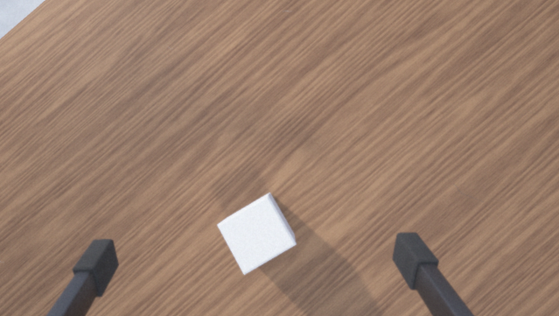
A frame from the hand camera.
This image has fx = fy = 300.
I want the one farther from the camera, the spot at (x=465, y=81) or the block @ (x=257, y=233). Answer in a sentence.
That would be the spot at (x=465, y=81).

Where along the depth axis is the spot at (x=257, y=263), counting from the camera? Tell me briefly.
About 6.3 inches from the camera.

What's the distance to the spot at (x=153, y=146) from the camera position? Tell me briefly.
7.7 inches.

